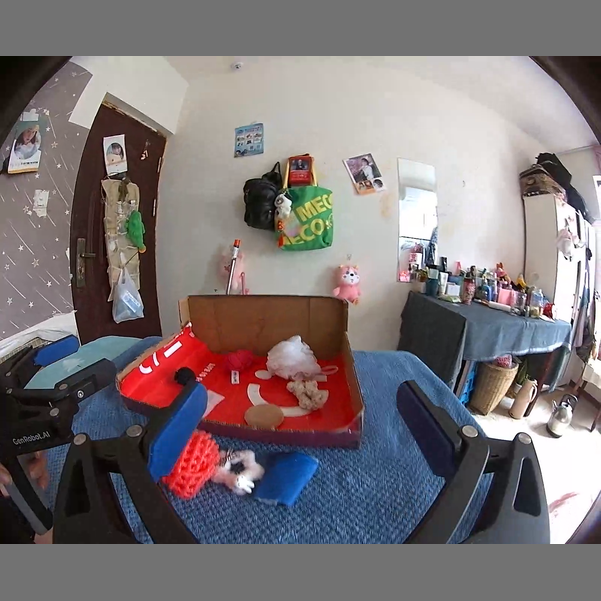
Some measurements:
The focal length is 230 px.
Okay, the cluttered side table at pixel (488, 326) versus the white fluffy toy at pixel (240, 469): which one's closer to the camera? white fluffy toy
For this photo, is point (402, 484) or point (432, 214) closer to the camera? point (402, 484)
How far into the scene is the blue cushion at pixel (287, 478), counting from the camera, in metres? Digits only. 0.196
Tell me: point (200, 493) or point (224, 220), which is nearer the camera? point (200, 493)
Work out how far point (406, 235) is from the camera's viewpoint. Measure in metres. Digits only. 1.333
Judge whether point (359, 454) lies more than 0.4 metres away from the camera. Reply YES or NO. NO
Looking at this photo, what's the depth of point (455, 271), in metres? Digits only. 1.333
